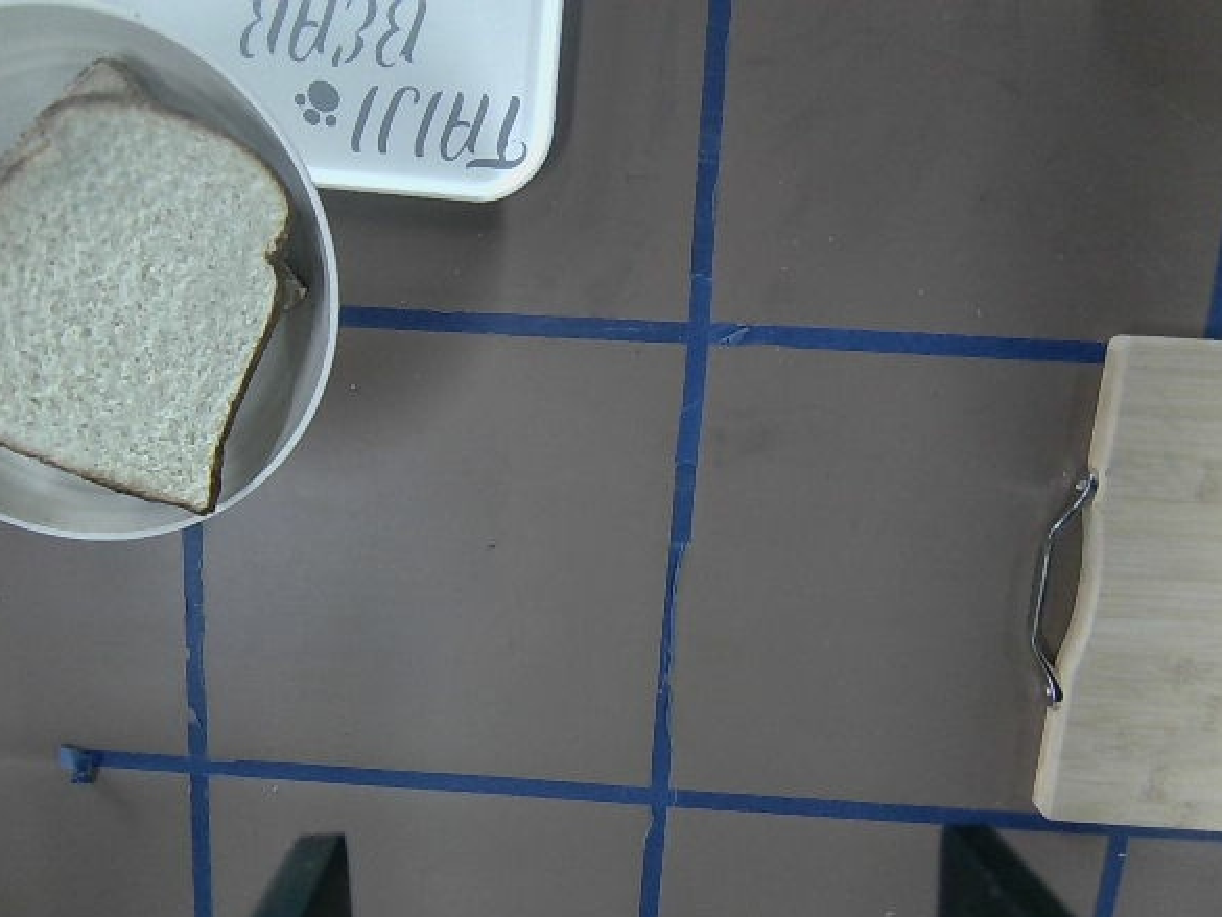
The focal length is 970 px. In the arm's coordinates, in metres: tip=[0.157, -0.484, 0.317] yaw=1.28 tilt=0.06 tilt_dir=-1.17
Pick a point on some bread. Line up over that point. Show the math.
Bread: pixel (99, 297)
Going straight down, the gripper lands at: (623, 521)
Gap right in the picture ≈ -0.165 m
Gap up in the picture ≈ 0.102 m
Picture right, in the arm's axes = (cos(yaw), sin(yaw)) = (cos(1.28), sin(1.28)) = (0.287, 0.958)
Picture up, in the arm's axes = (-sin(yaw), cos(yaw)) = (-0.958, 0.287)
Move = gap right × picture right + gap up × picture up = -0.165 × (0.287, 0.958) + 0.102 × (-0.958, 0.287) = (-0.145, -0.129) m
Goal = tip + move = (0.157, -0.484) + (-0.145, -0.129) = (0.012, -0.613) m
Distance to move = √((-0.145)² + (-0.129)²) = 0.194 m
Already lined up (within 0.02 m)? 0.194 ≥ 0.02, so no
